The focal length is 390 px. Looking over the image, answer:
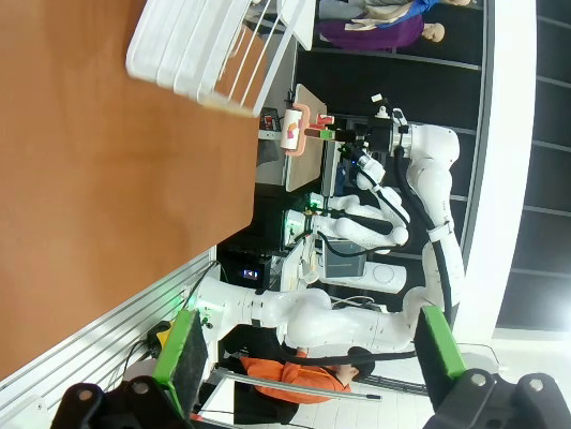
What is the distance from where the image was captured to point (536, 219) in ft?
9.755

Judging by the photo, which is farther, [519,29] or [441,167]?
[519,29]

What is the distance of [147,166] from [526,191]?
129.77 inches

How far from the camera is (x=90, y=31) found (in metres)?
0.431

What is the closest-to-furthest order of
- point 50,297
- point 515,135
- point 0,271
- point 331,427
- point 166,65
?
point 0,271 < point 50,297 < point 166,65 < point 331,427 < point 515,135

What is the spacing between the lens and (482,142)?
2.987 metres

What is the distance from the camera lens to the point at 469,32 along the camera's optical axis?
284.3 centimetres

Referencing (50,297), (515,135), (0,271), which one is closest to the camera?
(0,271)

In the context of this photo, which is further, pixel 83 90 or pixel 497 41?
pixel 497 41

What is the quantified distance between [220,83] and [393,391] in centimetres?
266.9

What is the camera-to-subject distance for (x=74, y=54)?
415mm

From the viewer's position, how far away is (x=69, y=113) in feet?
1.412

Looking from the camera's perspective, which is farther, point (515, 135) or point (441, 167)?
point (515, 135)

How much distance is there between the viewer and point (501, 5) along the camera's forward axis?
262.4cm

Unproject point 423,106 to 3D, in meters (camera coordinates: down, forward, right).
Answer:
(-0.919, 3.079, 1.171)

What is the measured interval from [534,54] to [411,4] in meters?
1.449

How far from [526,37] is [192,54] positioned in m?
3.316

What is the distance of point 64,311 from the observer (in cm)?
46.1

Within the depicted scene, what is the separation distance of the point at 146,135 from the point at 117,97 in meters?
0.110

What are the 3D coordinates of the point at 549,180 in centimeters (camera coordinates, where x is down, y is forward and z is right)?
(-29.5, 288.3, 233.0)

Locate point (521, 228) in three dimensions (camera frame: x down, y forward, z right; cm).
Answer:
(13.6, 302.4, 209.7)

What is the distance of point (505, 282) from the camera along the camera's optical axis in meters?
3.055

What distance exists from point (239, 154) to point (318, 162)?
182.1 centimetres
